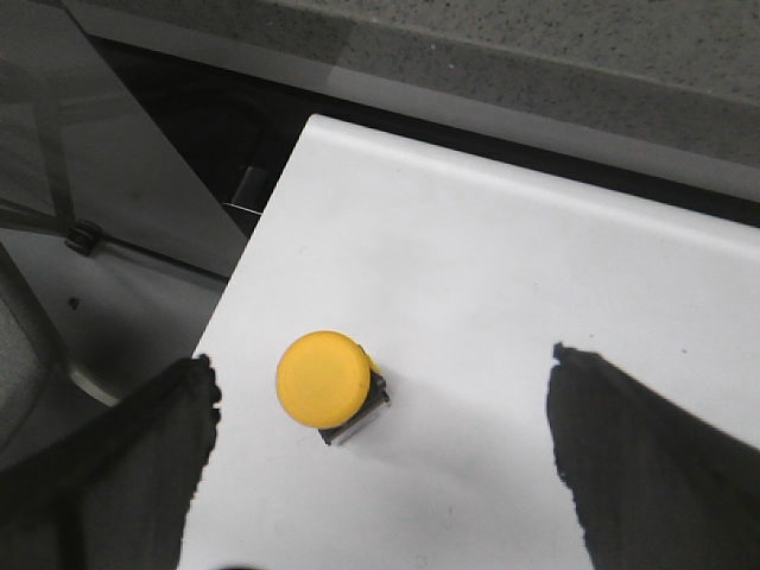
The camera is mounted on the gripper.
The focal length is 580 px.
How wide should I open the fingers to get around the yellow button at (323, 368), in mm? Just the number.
37
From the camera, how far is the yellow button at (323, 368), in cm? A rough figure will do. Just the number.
23
